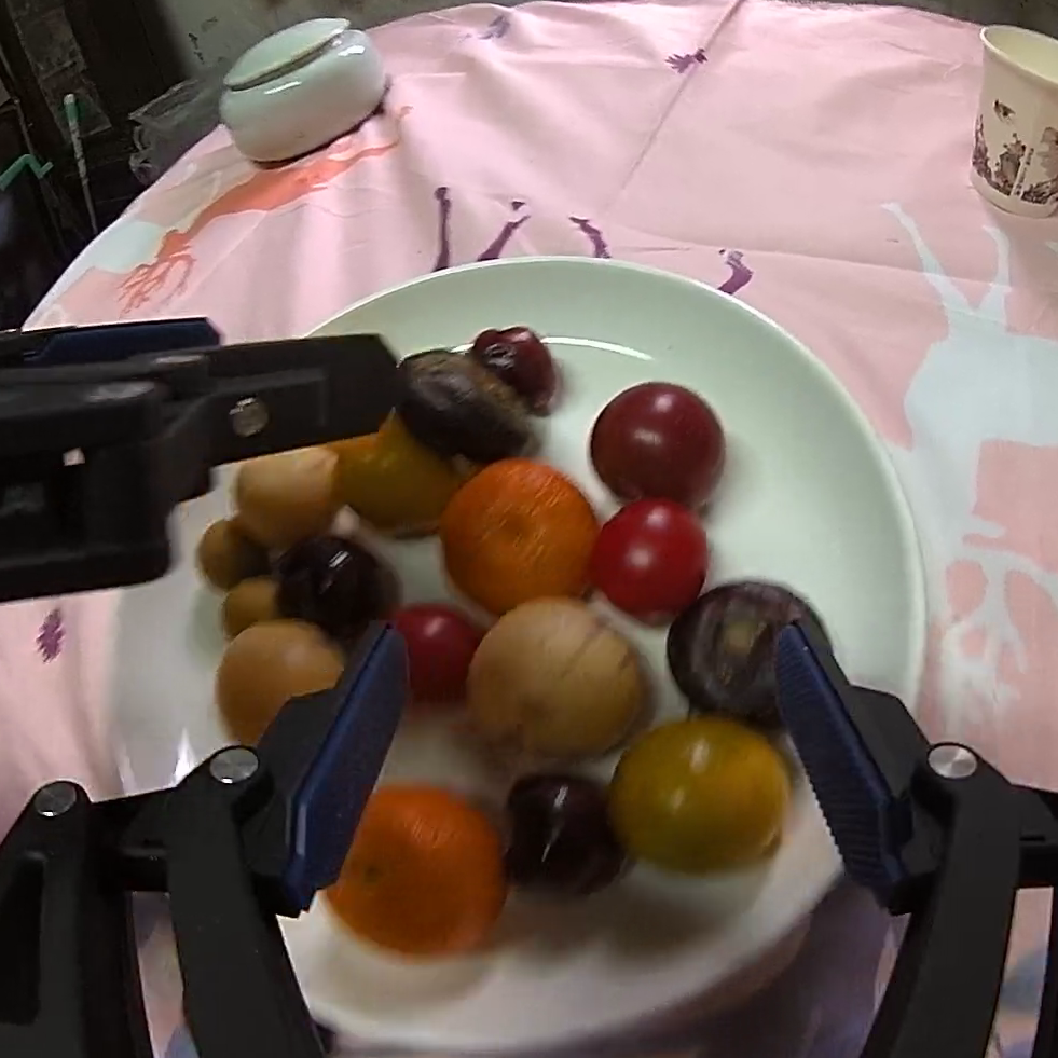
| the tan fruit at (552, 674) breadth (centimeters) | 4.4 |
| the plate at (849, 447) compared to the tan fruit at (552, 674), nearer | tan fruit |
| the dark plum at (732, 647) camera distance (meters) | 0.155 |
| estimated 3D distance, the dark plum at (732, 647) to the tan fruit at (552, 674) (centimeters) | 4.4 |
